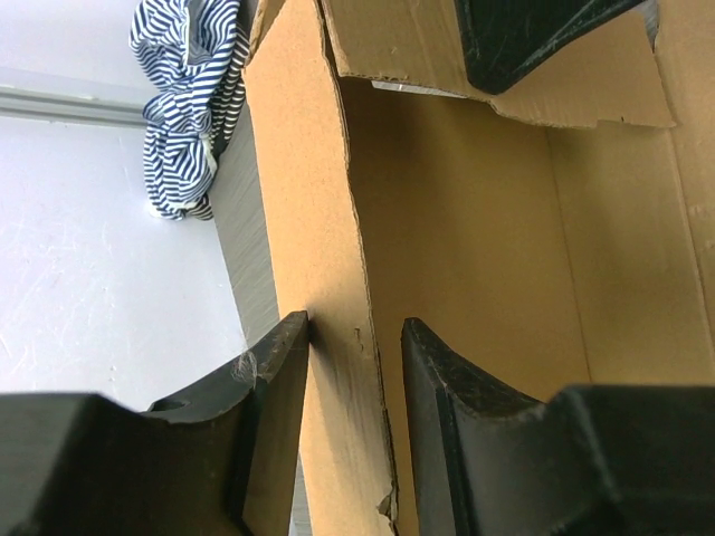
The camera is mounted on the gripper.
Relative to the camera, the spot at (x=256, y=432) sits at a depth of 0.075 meters.
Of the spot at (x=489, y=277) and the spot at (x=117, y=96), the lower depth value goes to the spot at (x=489, y=277).
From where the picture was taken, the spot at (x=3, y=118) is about 0.637 meters away.
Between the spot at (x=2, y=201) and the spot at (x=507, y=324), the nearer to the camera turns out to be the spot at (x=507, y=324).
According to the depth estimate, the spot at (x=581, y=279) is 0.245 meters from the camera.
